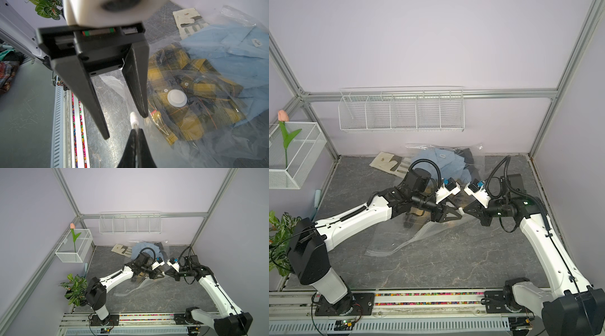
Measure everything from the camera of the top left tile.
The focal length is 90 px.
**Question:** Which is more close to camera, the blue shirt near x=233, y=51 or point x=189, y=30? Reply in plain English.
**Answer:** I'd say the blue shirt near x=233, y=51.

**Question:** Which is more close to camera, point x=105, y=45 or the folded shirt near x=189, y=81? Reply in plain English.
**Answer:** I'd say point x=105, y=45.

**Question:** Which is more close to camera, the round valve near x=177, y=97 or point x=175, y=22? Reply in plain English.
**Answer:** I'd say the round valve near x=177, y=97.

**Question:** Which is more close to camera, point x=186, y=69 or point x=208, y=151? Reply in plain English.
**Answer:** I'd say point x=208, y=151.

